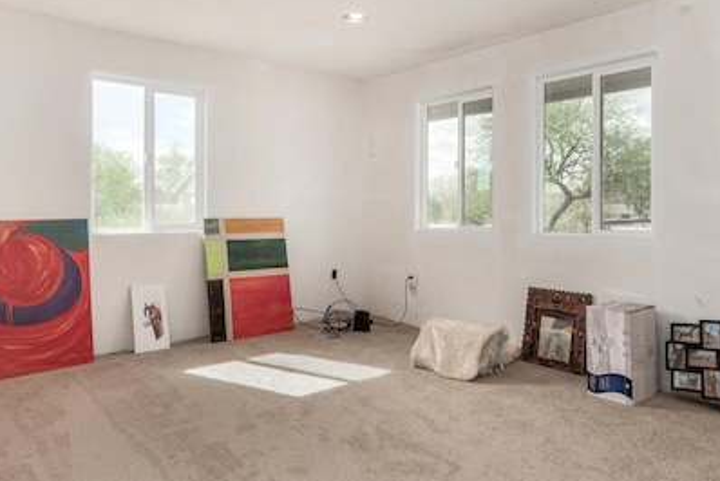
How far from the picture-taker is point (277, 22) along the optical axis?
4060 millimetres

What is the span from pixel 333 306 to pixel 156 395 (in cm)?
258

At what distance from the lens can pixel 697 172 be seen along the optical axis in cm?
345

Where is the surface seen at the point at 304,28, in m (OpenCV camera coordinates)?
(-0.43, -1.67, 4.19)

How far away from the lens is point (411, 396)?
3516mm

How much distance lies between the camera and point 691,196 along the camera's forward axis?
349cm

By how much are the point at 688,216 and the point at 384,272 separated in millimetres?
2994

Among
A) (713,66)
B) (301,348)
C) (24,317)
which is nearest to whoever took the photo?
(713,66)

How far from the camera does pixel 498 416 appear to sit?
3195 mm

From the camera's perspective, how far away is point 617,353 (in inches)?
136

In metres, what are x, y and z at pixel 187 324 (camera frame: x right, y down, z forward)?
(-1.52, 0.73, 4.91)

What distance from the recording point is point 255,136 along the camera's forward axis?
5231 millimetres

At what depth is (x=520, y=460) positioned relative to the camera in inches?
104

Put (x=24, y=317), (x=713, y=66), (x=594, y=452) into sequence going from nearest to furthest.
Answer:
(x=594, y=452), (x=713, y=66), (x=24, y=317)

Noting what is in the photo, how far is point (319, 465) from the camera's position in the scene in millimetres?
2569

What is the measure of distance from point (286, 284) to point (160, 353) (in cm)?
134

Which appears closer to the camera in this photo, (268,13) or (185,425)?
(185,425)

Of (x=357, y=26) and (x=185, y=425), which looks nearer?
(x=185, y=425)

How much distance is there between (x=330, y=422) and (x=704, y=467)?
5.91 ft

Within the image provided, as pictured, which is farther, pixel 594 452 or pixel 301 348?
pixel 301 348

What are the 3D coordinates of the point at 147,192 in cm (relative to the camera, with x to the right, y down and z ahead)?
(-180, -42, 465)

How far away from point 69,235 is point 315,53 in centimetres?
256

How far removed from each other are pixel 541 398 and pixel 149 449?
2.28m
